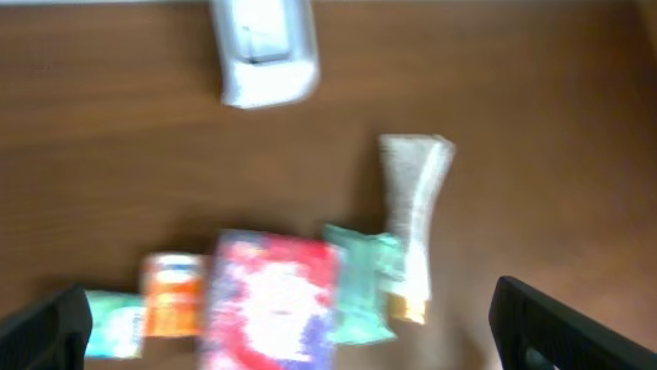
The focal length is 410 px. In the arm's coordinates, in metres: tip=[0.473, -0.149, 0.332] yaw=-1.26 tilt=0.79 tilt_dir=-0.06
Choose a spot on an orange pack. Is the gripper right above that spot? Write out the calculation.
Orange pack: at (174, 269)
Going straight down, the gripper lands at: (178, 275)
Gap right in the picture ≈ -0.004 m
Gap up in the picture ≈ 0.007 m
Picture right, in the arm's axes = (cos(yaw), sin(yaw)) = (cos(-1.26), sin(-1.26)) = (0.306, -0.952)
Picture up, in the arm's axes = (-sin(yaw), cos(yaw)) = (0.952, 0.306)
Move = gap right · picture right + gap up · picture up = -0.004 · (0.306, -0.952) + 0.007 · (0.952, 0.306) = (0.005, 0.006) m
New position = tip + move = (0.473, -0.149) + (0.005, 0.006) = (0.478, -0.143) m
Distance to move = √(0.005² + 0.006²) = 0.008 m
Lined up (within 0.02 m)? 0.008 < 0.02, so yes
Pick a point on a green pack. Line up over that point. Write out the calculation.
Green pack: at (371, 251)
Going straight down, the gripper lands at: (178, 275)
Gap right in the picture ≈ 0.206 m
Gap up in the picture ≈ 0.026 m
Picture right, in the arm's axes = (cos(yaw), sin(yaw)) = (cos(-1.26), sin(-1.26)) = (0.306, -0.952)
Picture up, in the arm's axes = (-sin(yaw), cos(yaw)) = (0.952, 0.306)
Move = gap right · picture right + gap up · picture up = 0.206 · (0.306, -0.952) + 0.026 · (0.952, 0.306) = (0.088, -0.188) m
New position = tip + move = (0.473, -0.149) + (0.088, -0.188) = (0.561, -0.337) m
Distance to move = √(0.088² + (-0.188)²) = 0.208 m
Already lined up (within 0.02 m)? 0.208 ≥ 0.02, so no
